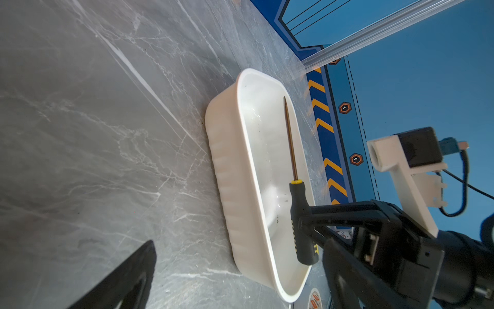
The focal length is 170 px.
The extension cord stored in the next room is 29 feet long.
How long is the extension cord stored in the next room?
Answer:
The extension cord is 29 feet long.
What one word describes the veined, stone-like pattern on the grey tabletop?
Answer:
Marbled
Going 0.18 m along the direction the fingers point: short of the bin located at x=227, y=174 still?
Answer:
No.
How much farther forward along the gripper's axis is the screwdriver located at x=299, y=203 than the fingertips? No need to be exact. Reply in plain English.
Answer:
The along-axis distance from the fingertips to the screwdriver located at x=299, y=203 works out to 0.10 m.
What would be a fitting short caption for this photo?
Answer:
Robot arm gripping a tool over a bin
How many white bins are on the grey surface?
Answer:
There is one white bin.
